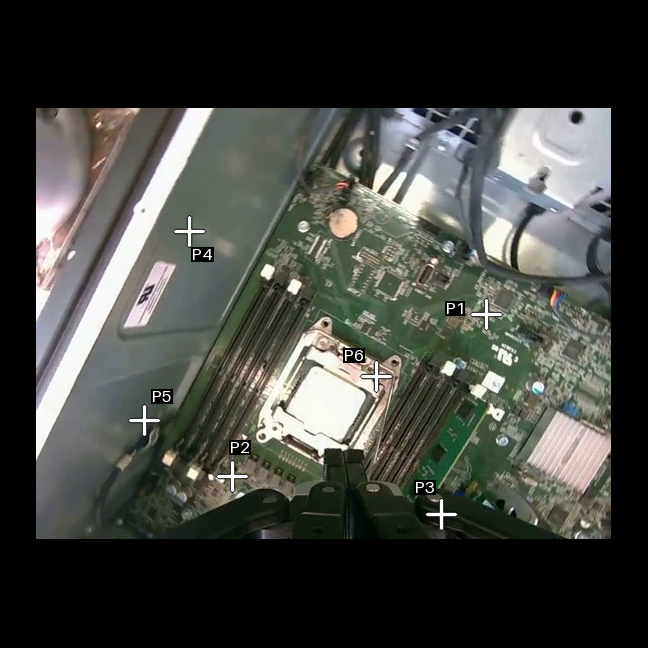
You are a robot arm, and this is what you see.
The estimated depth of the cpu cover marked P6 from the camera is 24.4 centimeters.
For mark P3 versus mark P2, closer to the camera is mark P3.
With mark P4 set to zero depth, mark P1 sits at 9.7 centimeters.
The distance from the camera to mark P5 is 21.8 centimeters.
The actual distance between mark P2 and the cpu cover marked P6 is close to 13.0 centimeters.
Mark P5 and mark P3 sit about 18.5 centimeters from each other.
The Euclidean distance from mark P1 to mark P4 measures 19.7 centimeters.
